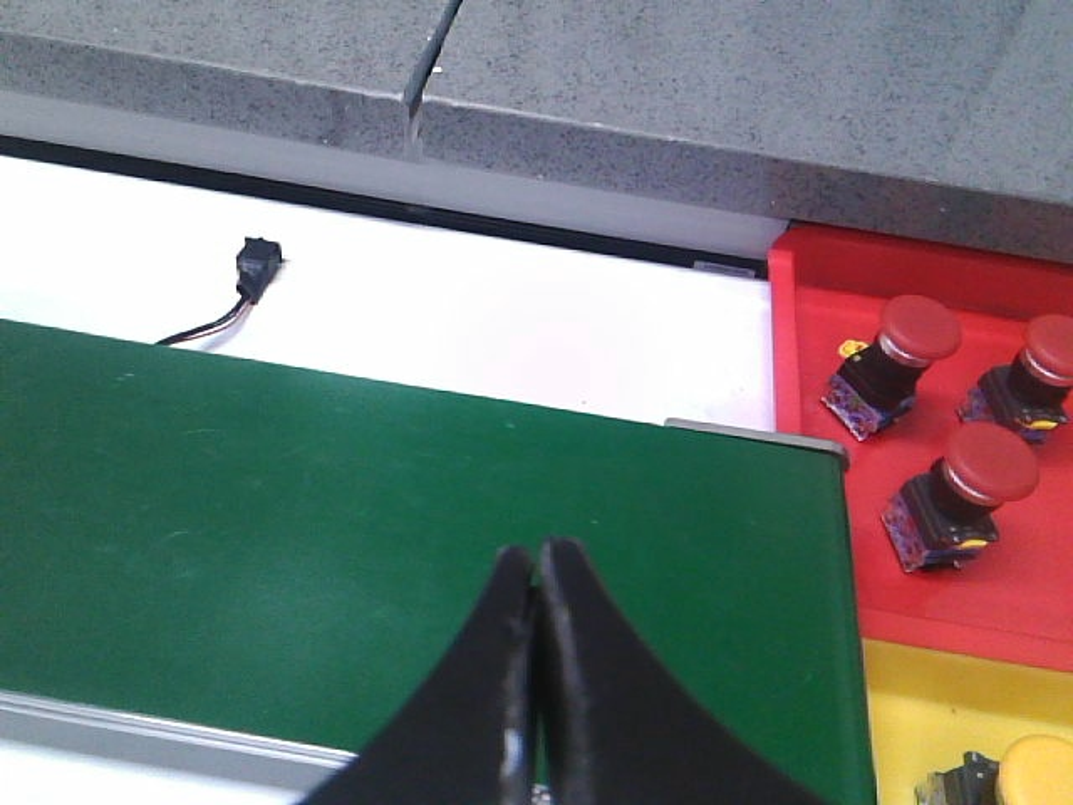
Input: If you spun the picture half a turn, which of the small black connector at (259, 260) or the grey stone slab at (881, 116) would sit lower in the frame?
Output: the grey stone slab
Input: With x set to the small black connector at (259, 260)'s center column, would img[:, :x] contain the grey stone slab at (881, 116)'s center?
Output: no
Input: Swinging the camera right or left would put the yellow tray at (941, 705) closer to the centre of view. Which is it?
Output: right
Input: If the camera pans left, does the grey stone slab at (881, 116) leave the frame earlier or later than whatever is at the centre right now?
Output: earlier
